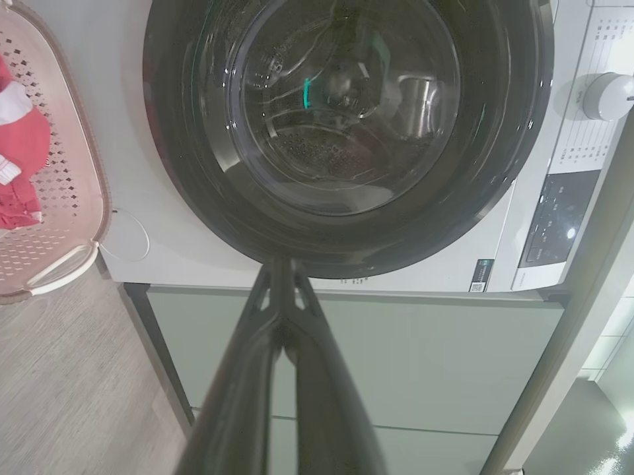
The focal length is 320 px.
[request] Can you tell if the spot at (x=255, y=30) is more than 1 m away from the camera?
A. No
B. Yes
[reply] A. No
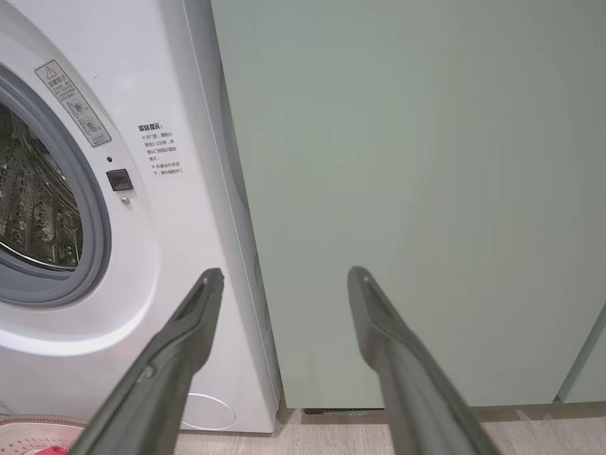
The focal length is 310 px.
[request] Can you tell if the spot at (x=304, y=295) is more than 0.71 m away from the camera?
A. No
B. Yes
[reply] A. No
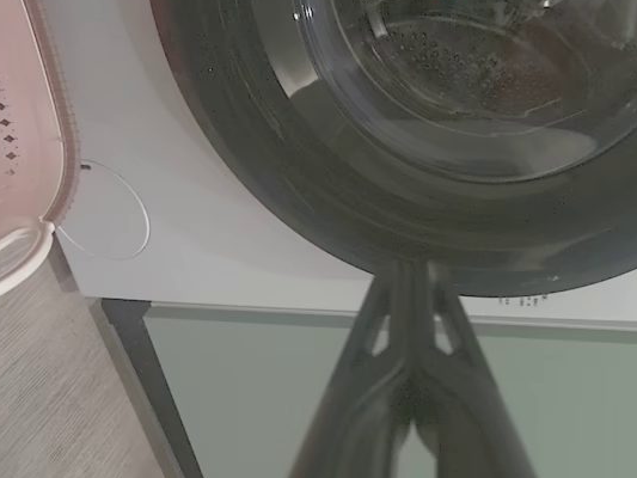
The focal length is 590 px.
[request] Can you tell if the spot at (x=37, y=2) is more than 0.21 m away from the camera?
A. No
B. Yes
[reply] B. Yes
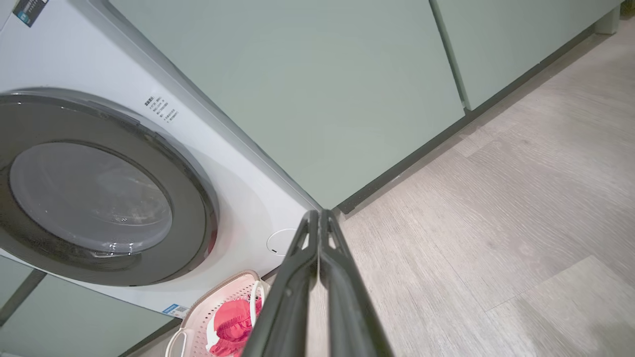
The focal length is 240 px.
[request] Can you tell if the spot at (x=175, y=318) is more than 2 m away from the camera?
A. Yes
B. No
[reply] B. No
